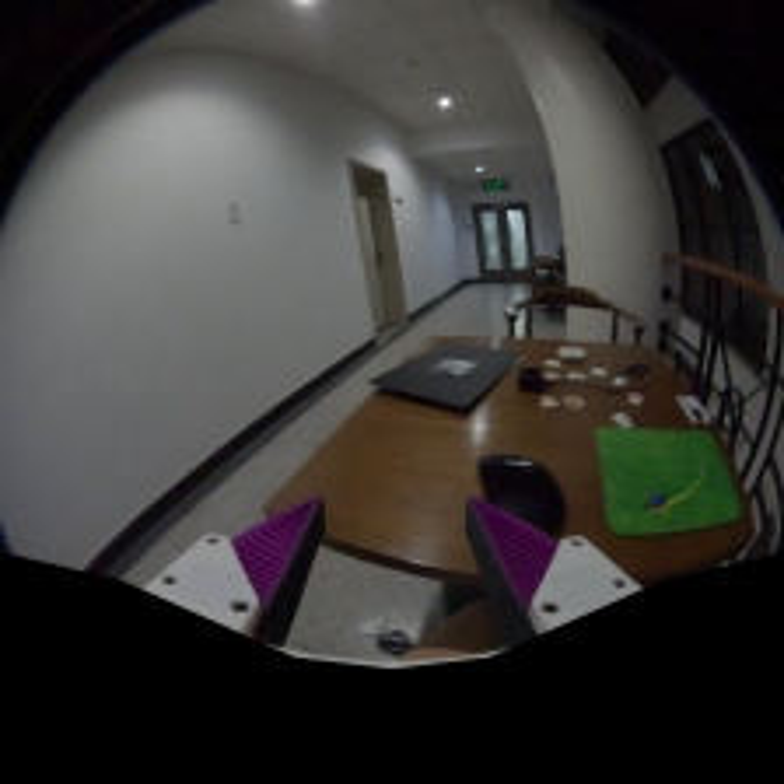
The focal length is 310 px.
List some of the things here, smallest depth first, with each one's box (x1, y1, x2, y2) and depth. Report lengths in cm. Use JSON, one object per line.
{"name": "small white piece", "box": [528, 536, 640, 634], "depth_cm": 6.8}
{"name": "black computer mouse", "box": [480, 455, 567, 536], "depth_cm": 27.5}
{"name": "small black box", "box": [518, 368, 546, 392], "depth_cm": 52.4}
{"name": "black laptop", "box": [371, 343, 518, 413], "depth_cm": 61.0}
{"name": "wooden chair", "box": [504, 287, 648, 346], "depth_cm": 124.6}
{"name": "wooden chair", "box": [528, 256, 567, 294], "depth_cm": 391.0}

